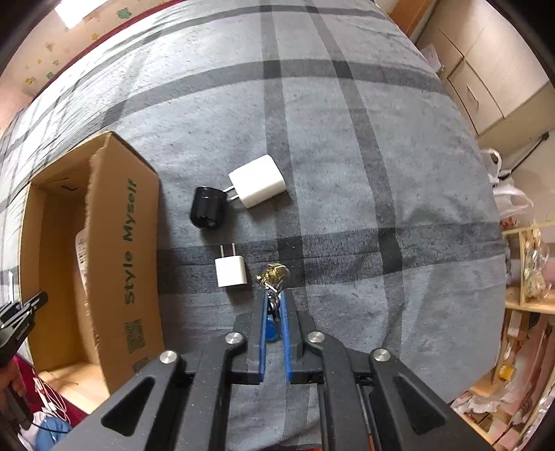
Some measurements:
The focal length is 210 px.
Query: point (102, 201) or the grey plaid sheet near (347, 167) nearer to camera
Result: Point (102, 201).
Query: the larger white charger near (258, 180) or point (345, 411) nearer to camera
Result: Point (345, 411).
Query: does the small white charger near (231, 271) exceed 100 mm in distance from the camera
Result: Yep.
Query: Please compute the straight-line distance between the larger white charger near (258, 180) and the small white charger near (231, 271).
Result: Around 9.8 cm.
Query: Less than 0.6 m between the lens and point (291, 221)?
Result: Yep.
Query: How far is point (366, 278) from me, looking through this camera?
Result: Around 21.6 cm.
